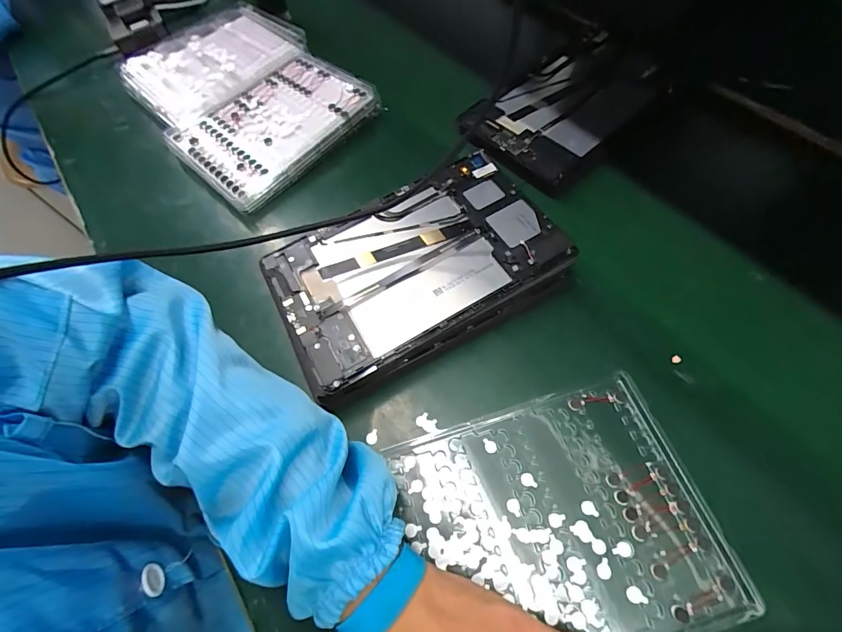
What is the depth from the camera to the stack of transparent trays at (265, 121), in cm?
54.0
